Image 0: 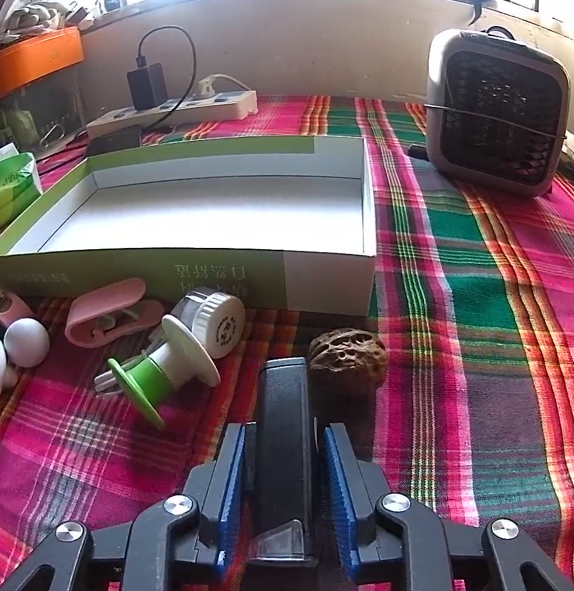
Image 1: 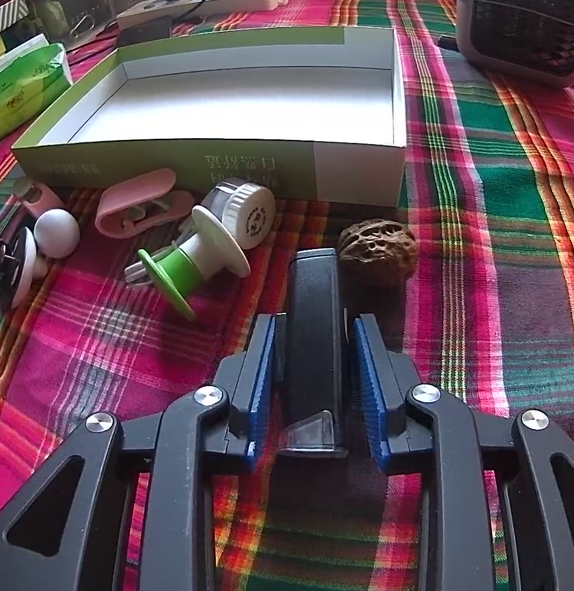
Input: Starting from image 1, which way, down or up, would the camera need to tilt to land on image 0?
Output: up
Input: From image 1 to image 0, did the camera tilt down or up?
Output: up
